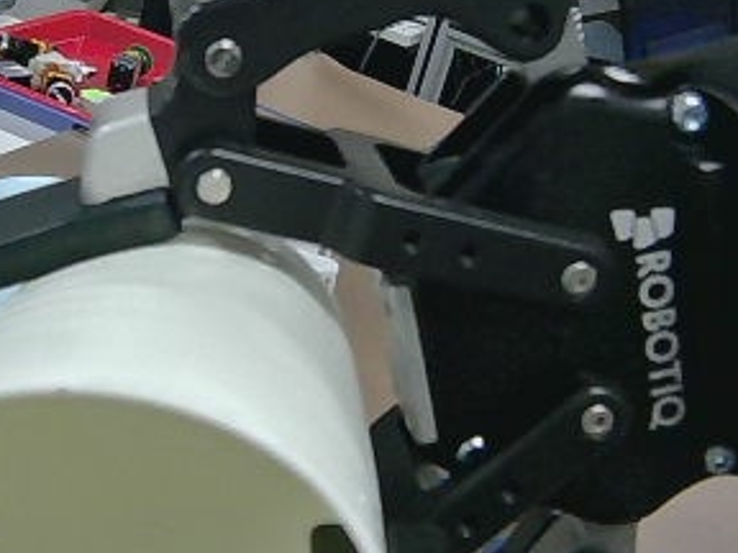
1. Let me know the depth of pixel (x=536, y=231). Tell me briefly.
7 inches or so.
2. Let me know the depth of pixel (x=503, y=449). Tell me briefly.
8 inches or so.
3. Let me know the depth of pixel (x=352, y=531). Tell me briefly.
6 inches or so.
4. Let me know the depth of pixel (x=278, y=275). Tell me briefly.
7 inches or so.
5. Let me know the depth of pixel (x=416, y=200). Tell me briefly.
7 inches or so.
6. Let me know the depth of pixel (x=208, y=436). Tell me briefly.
8 inches or so.
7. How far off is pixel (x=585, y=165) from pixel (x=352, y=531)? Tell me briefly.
About 3 inches apart.
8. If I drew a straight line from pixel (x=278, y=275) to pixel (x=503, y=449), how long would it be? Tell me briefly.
It's about 2 inches.
